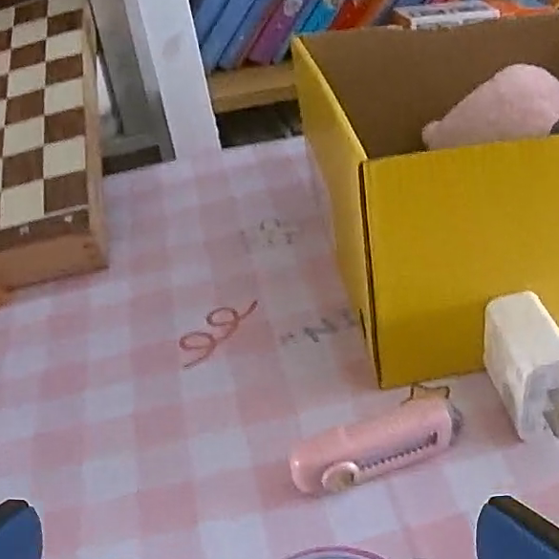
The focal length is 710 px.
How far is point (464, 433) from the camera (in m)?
0.308
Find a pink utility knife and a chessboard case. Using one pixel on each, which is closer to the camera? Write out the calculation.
Pink utility knife: at (346, 457), depth: about 28.5 cm
Chessboard case: at (7, 206), depth: about 44.6 cm
Compare the depths: 28.5 < 44.6
Closer to the camera: pink utility knife
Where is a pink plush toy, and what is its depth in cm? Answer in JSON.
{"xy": [522, 103], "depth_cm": 39.7}
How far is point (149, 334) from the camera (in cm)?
40.4
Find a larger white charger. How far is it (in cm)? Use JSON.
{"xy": [532, 366], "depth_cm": 27.6}
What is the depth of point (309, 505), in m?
0.293
